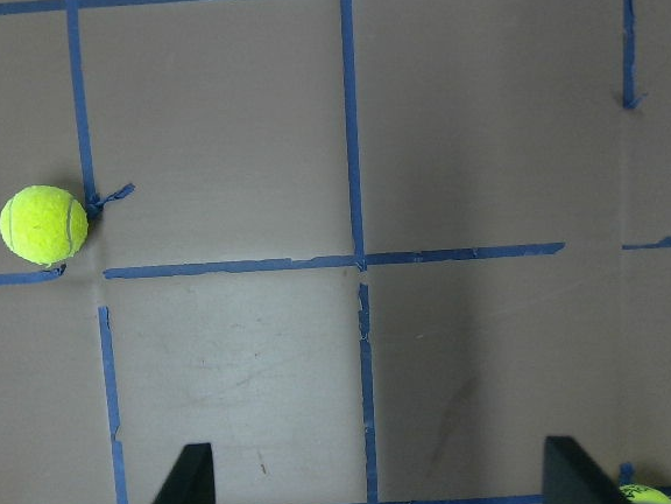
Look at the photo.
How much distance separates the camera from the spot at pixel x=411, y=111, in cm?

Its depth is about 47.7 cm.

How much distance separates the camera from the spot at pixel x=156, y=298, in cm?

Its depth is about 49.5 cm.

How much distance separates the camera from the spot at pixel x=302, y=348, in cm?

Its depth is about 49.9 cm.

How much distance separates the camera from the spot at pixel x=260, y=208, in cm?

Its depth is about 48.7 cm.

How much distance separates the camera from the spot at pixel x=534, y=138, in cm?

Its depth is about 47.9 cm.

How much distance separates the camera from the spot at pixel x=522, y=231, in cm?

Its depth is about 48.7 cm.

